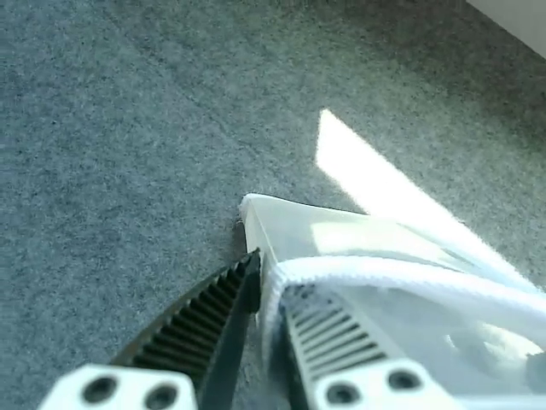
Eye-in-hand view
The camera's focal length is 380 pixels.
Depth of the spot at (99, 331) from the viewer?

Approximately 27.3 centimetres.

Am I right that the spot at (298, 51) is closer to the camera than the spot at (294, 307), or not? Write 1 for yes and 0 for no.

0

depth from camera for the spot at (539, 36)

Estimated at 38.0 centimetres.

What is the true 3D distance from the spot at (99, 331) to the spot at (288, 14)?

Roughly 34.8 centimetres.

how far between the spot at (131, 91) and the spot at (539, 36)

Around 39.9 centimetres.

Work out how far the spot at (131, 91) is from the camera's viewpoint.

The camera is 35.0 centimetres from the spot at (131, 91).

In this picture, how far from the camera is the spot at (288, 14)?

The spot at (288, 14) sits about 40.8 centimetres away.

